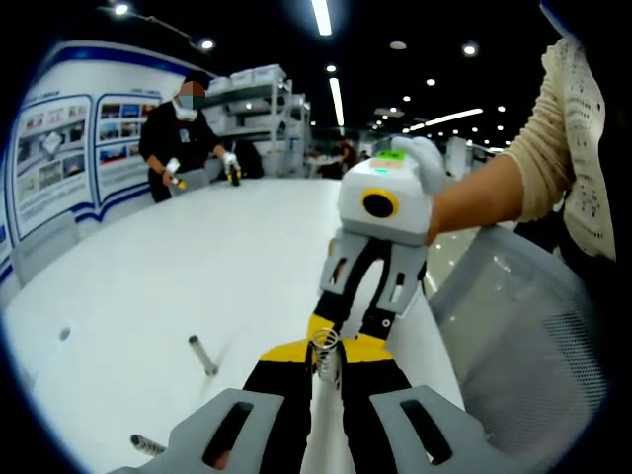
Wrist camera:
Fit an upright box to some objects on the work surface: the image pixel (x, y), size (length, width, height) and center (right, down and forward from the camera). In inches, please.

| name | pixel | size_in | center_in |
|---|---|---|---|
| metal cylinder | [210, 368] | [0.6, 0.3, 2.2] | [-4.5, 4.8, 6.4] |

